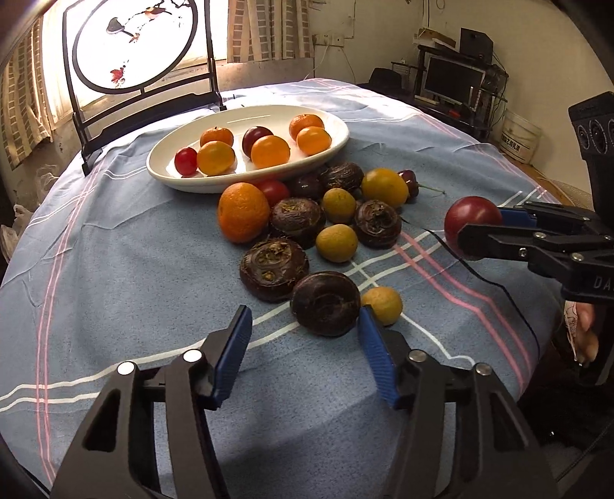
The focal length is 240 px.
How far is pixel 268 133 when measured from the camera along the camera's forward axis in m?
0.238

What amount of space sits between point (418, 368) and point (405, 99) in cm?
130.9

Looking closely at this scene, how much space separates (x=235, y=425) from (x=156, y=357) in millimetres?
63

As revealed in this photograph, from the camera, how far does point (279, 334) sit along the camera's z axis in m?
0.127

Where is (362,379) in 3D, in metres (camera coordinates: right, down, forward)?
(0.029, 0.063, 0.103)

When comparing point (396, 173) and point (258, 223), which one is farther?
point (396, 173)

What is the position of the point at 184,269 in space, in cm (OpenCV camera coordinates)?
(-8.9, 1.3, 15.8)

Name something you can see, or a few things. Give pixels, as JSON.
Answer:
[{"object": "dark water chestnut", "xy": [325, 303]}]

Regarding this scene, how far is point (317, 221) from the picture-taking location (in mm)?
165

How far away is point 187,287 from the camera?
148 millimetres

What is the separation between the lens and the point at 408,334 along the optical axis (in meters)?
0.119

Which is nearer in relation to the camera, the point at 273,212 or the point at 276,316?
the point at 276,316

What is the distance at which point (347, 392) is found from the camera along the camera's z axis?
0.320 feet

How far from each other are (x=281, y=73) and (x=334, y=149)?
1.193 meters

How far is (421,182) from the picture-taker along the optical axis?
0.238 metres

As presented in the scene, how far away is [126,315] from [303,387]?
0.422ft

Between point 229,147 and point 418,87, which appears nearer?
point 229,147

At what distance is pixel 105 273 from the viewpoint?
15.0cm
